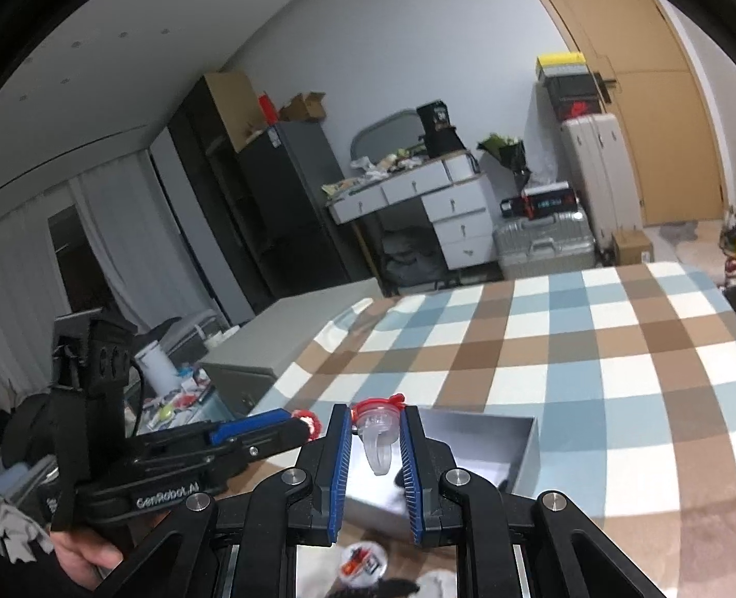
### camera distance: pixel (x=338, y=150) less than pixel (x=218, y=477)? (yes/no)
no

### Which object, pixel (x=178, y=97) or pixel (x=439, y=596), has more distance to the camera?
pixel (x=178, y=97)

### Not the pixel distance, the real one: how far is pixel (x=178, y=97) from pixel (x=596, y=469)? Measure in cm.
342.1 cm

### Pixel (x=356, y=395) from pixel (x=338, y=150), distance? Measure in cm.
224.9 cm

### Which of these two is further from the camera: pixel (x=107, y=283), pixel (x=356, y=395)?
pixel (x=107, y=283)

### Could you estimate how far pixel (x=596, y=469) is from the camera? Measure in cm.
17.5 cm

### What's the distance between pixel (x=218, y=477) and pixel (x=439, y=596)? Measure in cm.
16.7 cm

